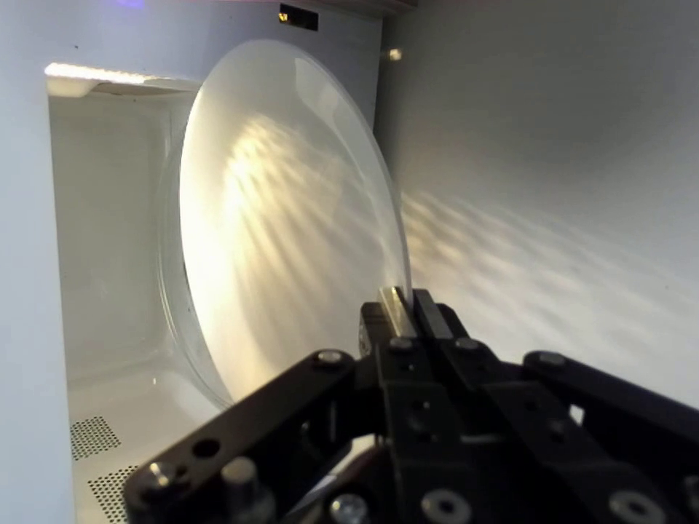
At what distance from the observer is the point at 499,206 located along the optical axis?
0.297m

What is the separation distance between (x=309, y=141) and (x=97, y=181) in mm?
353

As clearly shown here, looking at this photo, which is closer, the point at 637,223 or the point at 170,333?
the point at 637,223

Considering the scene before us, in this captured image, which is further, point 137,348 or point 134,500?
point 137,348

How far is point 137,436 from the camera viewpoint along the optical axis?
0.433 metres

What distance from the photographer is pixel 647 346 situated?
0.828 ft

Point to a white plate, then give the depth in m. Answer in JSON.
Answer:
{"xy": [285, 217], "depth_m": 0.232}

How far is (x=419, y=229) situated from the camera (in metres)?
0.340

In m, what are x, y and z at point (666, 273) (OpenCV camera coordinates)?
(0.145, 0.005, 0.243)

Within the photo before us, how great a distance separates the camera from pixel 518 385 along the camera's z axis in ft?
0.354

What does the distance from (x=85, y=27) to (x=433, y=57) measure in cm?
20.1

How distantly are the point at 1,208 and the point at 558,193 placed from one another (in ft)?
0.869

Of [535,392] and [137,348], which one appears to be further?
[137,348]

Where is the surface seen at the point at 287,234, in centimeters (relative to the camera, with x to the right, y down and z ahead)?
(-2.9, -1.3, 23.2)

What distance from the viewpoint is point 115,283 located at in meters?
0.506

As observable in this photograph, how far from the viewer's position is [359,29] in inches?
12.23

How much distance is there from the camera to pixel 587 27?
254 mm

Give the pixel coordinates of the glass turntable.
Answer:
[171,292]

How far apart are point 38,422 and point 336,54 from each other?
0.257 m
